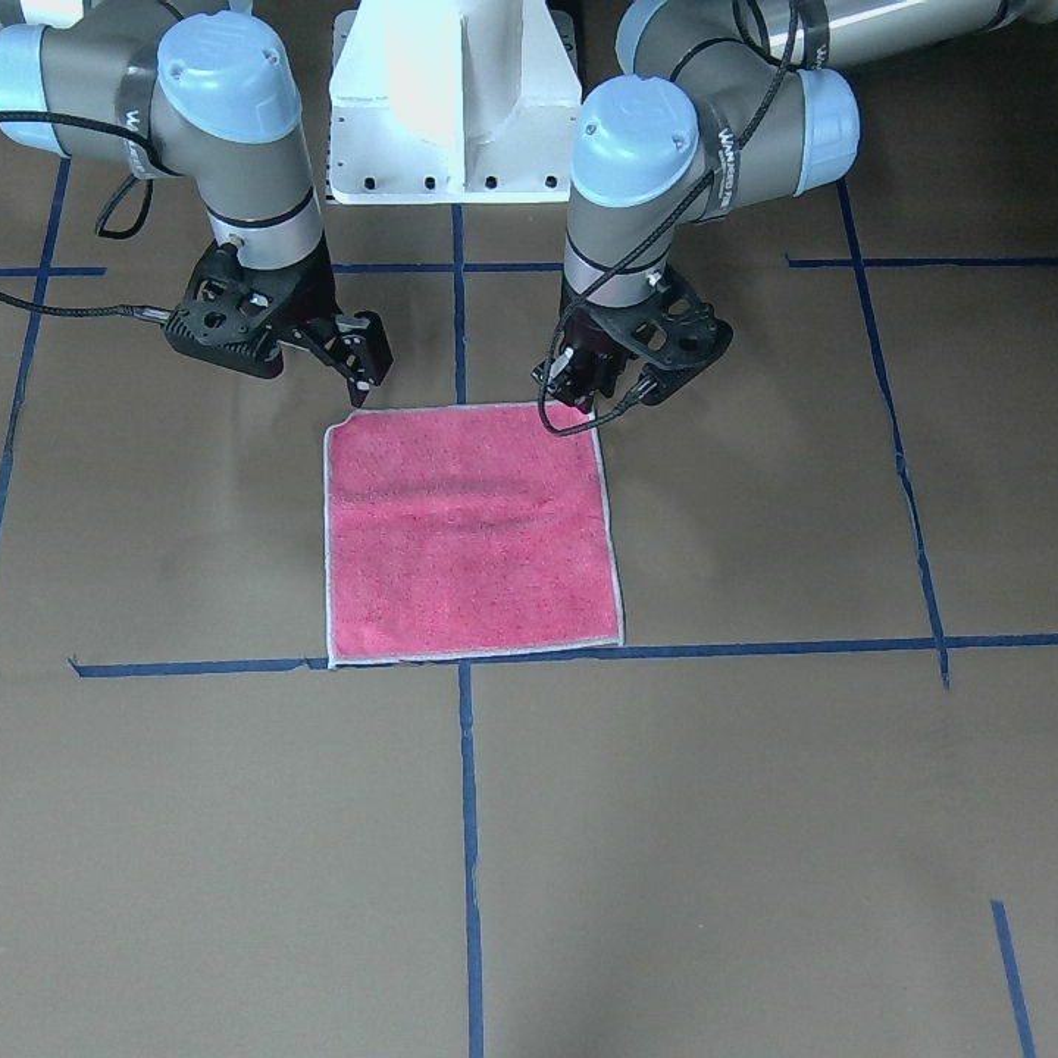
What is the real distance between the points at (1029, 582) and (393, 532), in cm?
55.4
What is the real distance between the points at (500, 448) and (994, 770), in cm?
48.9
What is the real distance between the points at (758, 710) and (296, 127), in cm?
55.1
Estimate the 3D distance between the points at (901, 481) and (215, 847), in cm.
66.0
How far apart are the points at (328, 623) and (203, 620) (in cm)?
10.4
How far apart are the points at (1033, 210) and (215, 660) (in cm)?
92.8
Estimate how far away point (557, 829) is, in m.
0.78
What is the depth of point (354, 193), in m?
1.02
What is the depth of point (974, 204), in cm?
106.0
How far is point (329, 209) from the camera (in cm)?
101.8
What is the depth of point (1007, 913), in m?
0.77
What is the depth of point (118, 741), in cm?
79.5
